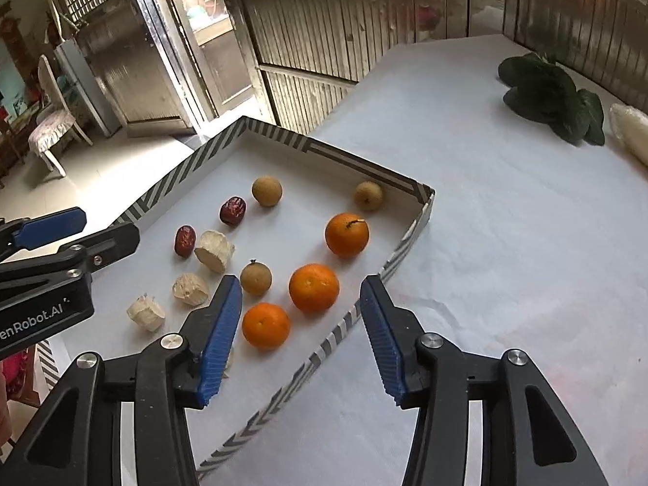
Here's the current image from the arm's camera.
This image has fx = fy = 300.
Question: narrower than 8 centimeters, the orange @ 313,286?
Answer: yes

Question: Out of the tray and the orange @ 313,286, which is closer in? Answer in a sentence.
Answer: Looking at the tray and the orange @ 313,286, what sits nearer the lens is the orange.

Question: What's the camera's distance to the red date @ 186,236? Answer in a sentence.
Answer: In camera coordinates, the red date @ 186,236 has a depth of 25.3 centimeters.

